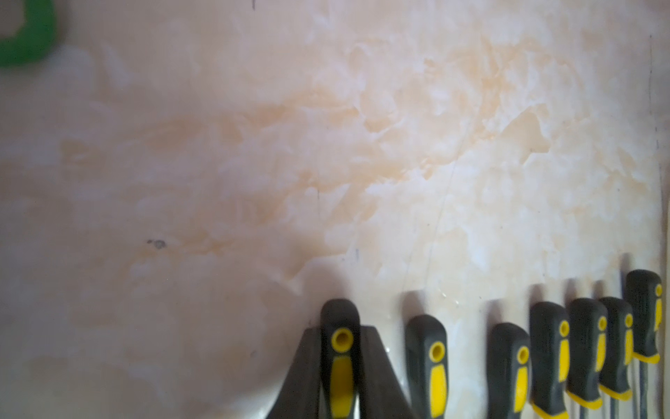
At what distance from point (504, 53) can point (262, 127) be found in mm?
151

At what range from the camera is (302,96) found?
10.1 centimetres

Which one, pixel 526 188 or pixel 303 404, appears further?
pixel 526 188

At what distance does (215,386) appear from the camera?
88mm

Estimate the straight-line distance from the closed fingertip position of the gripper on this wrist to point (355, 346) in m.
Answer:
0.01

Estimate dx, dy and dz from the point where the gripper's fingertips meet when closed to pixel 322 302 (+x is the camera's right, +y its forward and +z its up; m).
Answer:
(-0.007, 0.007, 0.012)

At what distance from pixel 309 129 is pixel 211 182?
4.4cm

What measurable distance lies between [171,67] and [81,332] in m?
0.09

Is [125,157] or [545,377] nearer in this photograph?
[125,157]

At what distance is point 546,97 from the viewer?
154 millimetres

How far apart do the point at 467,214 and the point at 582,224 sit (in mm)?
105

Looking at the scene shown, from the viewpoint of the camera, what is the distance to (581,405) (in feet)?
0.48

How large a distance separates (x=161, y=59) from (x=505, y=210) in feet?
0.59

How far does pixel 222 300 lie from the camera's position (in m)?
0.09

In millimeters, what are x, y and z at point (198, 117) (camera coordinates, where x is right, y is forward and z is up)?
(-53, 88, 31)

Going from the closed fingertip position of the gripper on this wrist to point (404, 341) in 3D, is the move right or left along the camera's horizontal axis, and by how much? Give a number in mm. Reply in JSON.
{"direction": "right", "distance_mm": 32}

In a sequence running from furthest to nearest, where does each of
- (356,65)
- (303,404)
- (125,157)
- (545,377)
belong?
1. (545,377)
2. (356,65)
3. (125,157)
4. (303,404)

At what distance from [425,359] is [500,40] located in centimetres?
17.2

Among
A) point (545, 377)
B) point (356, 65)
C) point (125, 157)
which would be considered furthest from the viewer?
point (545, 377)

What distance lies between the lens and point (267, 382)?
3.69 inches

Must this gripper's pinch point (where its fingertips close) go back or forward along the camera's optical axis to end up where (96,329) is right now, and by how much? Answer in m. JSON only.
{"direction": "back", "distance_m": 0.018}

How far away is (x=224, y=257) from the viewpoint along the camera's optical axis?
0.09m

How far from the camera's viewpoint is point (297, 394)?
6.2 cm

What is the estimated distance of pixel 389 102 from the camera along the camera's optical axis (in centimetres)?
11.5

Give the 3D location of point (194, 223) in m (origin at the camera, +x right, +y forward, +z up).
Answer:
(-0.053, 0.087, -0.006)

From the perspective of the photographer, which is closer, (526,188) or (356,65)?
(356,65)

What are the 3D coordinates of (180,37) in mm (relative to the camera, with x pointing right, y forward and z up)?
(-58, 87, 58)
